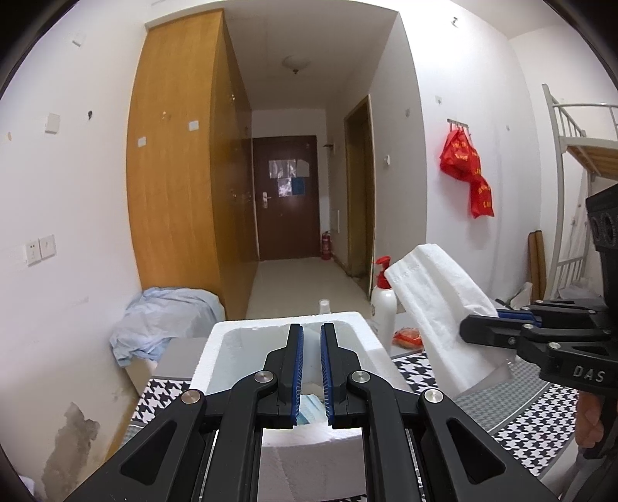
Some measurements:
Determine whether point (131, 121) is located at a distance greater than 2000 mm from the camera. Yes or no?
no

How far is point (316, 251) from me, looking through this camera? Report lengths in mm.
4009 mm

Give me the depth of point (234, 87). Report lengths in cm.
165.1 cm

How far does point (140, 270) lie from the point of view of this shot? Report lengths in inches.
49.4 in

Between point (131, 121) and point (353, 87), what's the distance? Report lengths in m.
2.239 m

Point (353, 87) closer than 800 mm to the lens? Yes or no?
no

